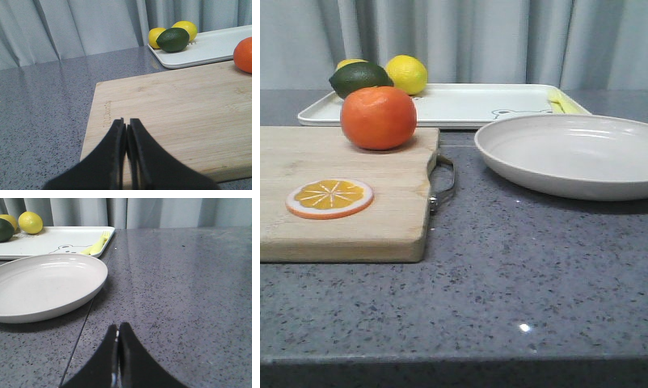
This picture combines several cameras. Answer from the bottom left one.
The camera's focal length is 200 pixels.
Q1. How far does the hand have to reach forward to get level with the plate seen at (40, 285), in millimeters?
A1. 210 mm

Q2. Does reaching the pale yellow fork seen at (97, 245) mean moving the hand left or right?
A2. Left

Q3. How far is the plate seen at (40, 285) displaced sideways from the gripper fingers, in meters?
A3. Left by 0.130 m

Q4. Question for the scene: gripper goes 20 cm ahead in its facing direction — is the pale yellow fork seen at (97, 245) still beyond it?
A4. Yes

